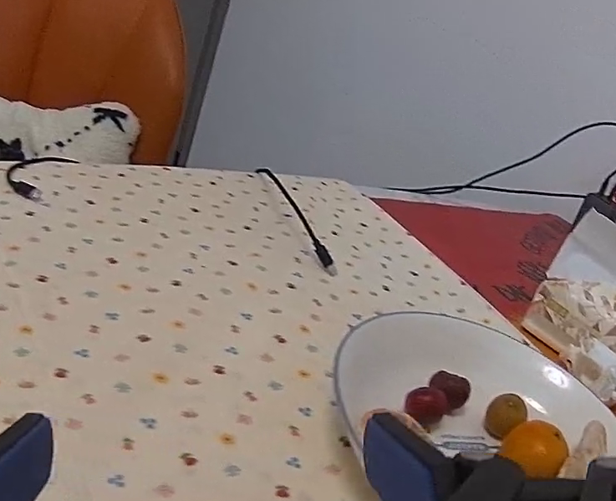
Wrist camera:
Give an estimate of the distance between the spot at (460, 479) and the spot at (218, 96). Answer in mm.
1847
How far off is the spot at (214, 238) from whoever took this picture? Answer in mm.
479
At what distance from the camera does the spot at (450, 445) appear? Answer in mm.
339
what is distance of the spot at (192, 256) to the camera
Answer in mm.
445
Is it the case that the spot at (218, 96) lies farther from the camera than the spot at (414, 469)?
yes
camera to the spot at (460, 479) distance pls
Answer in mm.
107
